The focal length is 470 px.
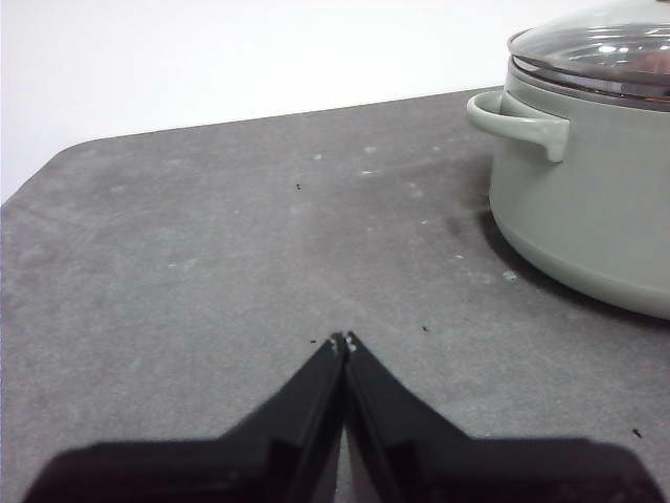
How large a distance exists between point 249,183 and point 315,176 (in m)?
0.074

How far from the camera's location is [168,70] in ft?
2.265

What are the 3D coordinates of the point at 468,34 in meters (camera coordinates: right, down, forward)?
(0.196, -0.340, 0.745)

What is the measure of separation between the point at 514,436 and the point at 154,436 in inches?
7.39

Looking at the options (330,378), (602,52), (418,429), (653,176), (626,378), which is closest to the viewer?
(418,429)

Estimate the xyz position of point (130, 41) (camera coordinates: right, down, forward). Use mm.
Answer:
(-295, -293, 664)

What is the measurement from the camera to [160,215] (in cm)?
48.2

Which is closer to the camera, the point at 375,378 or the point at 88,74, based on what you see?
the point at 375,378

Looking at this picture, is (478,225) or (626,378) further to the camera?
(478,225)

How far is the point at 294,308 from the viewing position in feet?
1.108

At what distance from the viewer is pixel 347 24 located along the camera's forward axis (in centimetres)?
70.4

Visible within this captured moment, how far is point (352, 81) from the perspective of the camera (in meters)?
0.748

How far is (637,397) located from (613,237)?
0.280ft

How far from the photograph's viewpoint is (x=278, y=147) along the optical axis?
623mm

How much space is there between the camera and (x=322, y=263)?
383 mm

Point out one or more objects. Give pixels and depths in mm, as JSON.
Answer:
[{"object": "pot", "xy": [586, 200], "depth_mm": 268}]

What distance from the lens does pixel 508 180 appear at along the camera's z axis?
1.067 feet

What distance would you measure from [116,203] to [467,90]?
55.7 cm
